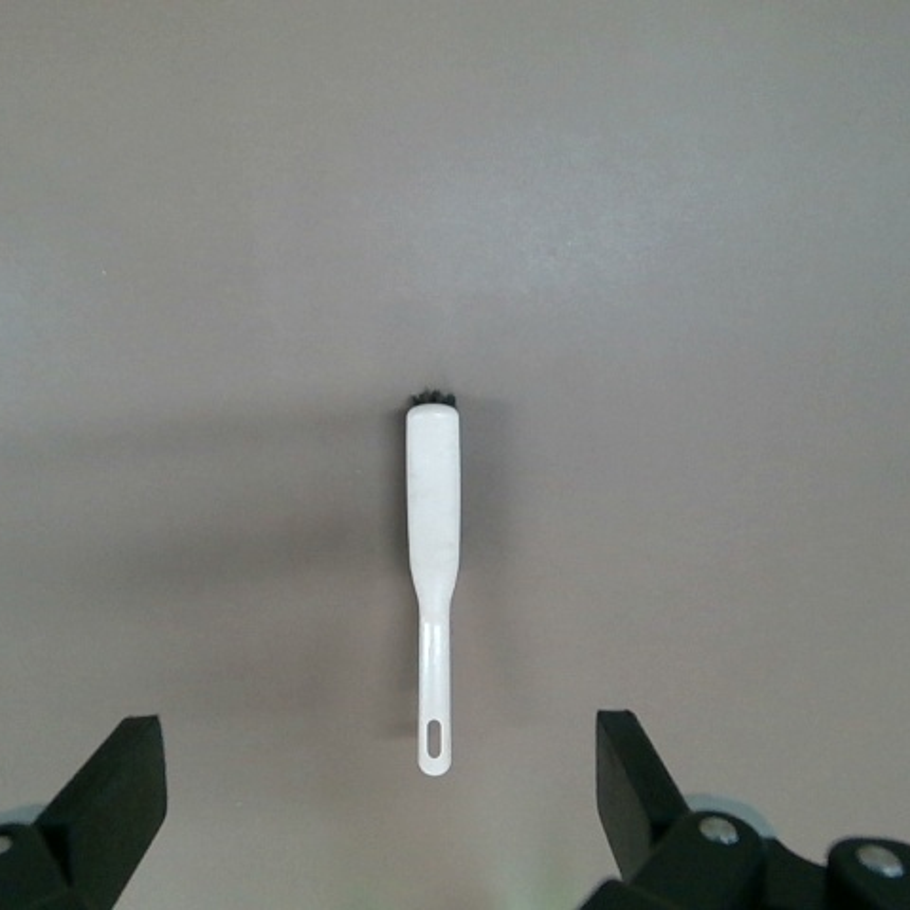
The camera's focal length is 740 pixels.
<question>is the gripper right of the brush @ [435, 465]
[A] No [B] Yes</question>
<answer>A</answer>
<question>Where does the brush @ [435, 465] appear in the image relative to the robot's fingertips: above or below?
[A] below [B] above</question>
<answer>B</answer>
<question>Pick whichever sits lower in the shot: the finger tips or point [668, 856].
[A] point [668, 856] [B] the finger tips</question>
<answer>A</answer>
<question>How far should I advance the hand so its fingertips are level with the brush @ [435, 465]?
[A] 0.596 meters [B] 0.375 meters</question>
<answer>B</answer>
